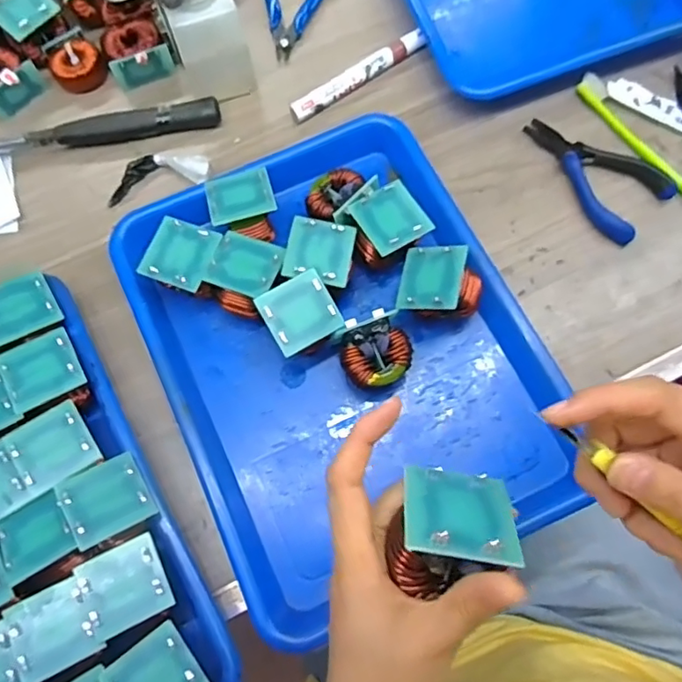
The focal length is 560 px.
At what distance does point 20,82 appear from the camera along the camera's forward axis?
490 mm

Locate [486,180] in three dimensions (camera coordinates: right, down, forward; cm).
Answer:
(12.0, -13.2, 46.6)

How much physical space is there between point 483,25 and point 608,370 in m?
0.336

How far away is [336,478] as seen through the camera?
228 mm

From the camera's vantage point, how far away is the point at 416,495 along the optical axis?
0.227 m

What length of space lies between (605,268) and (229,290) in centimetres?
28.6

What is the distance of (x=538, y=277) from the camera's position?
427mm

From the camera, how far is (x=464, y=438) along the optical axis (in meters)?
0.383

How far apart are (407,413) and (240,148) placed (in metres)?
0.265

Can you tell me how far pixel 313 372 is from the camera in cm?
41.0

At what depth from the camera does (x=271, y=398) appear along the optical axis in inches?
15.90

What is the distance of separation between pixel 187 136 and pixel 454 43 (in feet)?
0.827

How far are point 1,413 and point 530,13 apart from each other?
550mm

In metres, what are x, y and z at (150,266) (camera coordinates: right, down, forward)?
(-0.132, -0.051, 0.390)

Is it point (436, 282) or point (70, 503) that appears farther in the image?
point (436, 282)

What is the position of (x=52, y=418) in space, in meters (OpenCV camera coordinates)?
(-0.184, 0.050, 0.358)

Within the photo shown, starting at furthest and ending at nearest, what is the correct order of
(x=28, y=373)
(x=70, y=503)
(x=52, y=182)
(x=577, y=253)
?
1. (x=52, y=182)
2. (x=577, y=253)
3. (x=28, y=373)
4. (x=70, y=503)

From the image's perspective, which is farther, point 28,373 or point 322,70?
point 322,70

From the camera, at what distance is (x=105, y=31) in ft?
1.660

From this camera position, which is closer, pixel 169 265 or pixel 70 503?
pixel 70 503

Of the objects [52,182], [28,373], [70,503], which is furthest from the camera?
[52,182]

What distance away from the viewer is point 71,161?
48.6 centimetres

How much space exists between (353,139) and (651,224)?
24.8cm
